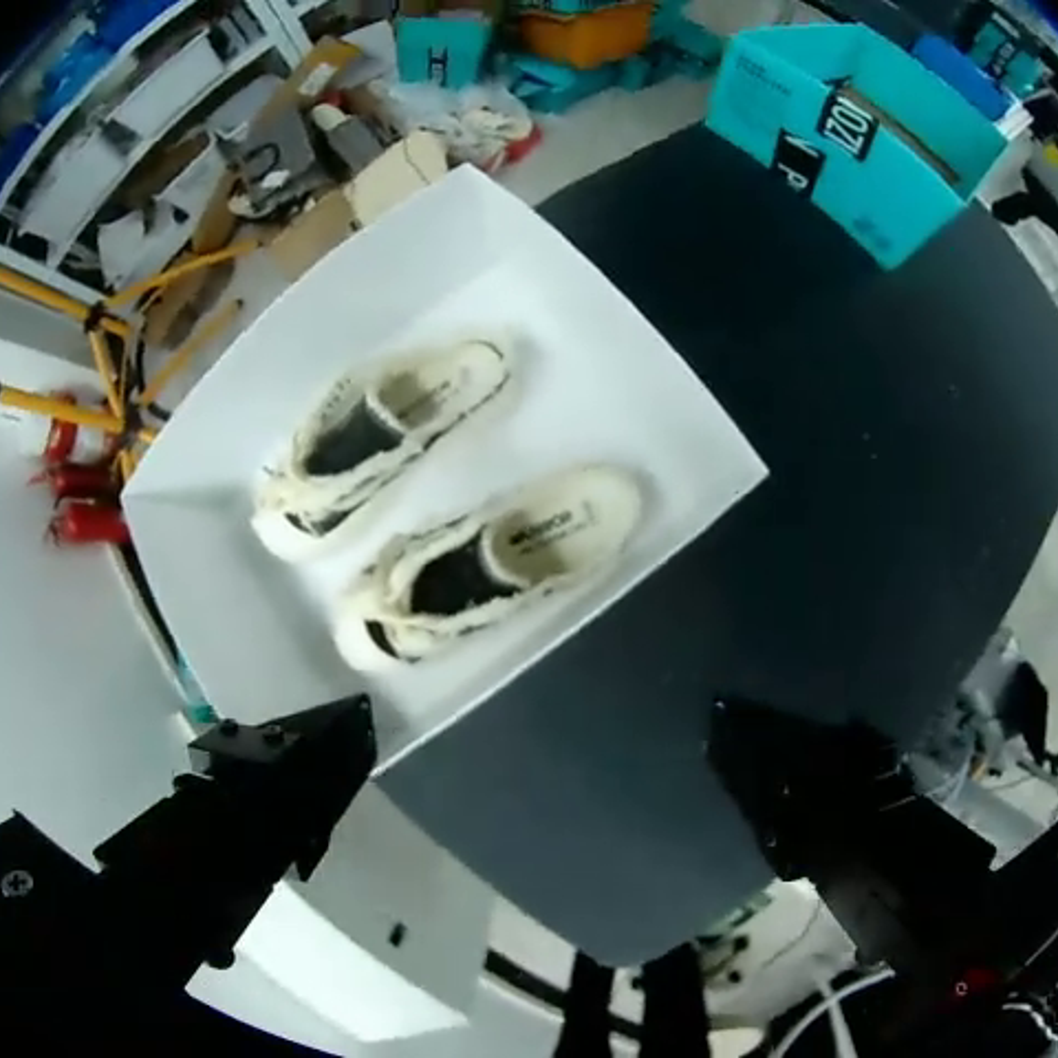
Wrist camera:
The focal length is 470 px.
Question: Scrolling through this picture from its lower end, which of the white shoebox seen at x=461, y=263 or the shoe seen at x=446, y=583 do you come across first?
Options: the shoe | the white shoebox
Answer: the shoe

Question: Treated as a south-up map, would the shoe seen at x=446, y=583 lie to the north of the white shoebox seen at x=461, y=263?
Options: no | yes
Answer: yes

